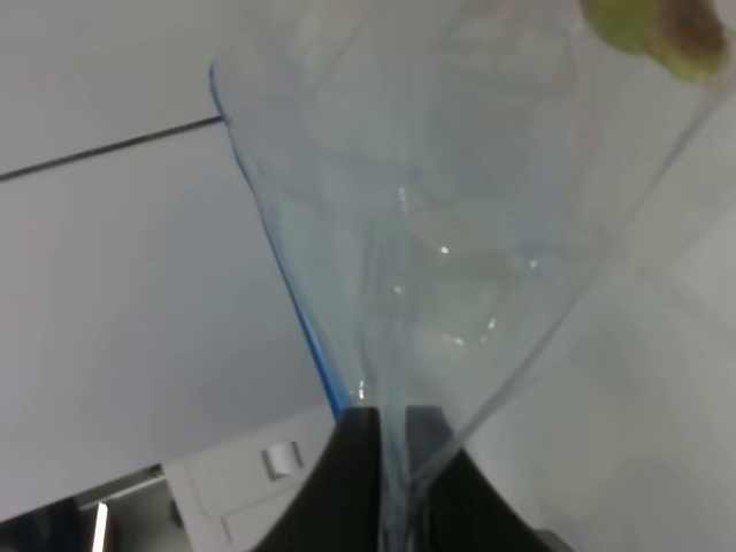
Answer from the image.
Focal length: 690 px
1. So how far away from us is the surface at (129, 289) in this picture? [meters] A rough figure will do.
0.65
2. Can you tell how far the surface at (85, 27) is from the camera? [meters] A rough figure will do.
0.57
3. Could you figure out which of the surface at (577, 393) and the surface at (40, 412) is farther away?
surface at (40, 412)
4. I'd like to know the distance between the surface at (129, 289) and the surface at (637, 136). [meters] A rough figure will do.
0.50
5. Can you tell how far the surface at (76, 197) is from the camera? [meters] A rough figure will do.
0.61
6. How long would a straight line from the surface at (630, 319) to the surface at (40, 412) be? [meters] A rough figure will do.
0.56
